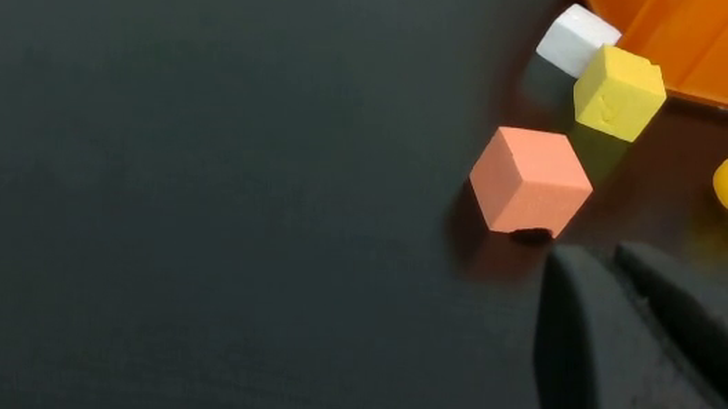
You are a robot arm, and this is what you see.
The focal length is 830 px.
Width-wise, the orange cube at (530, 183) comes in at 2.3 inches.
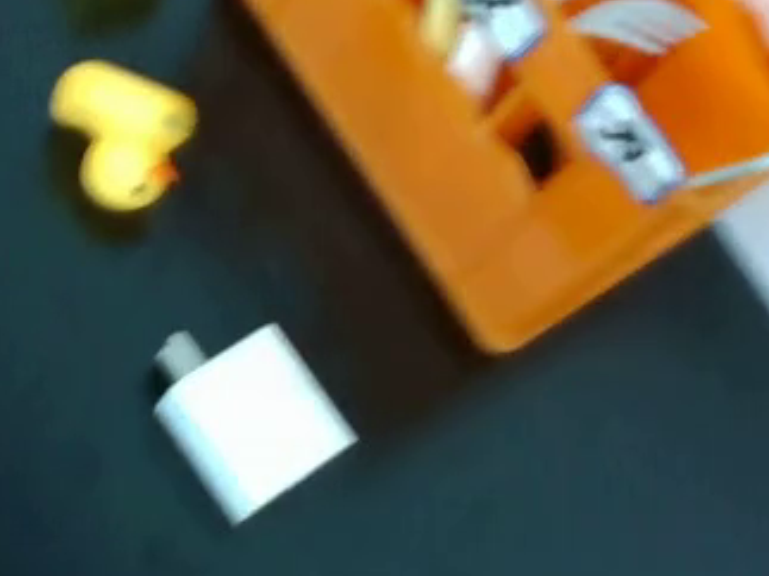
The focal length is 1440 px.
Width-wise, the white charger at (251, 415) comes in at 2.1 inches.
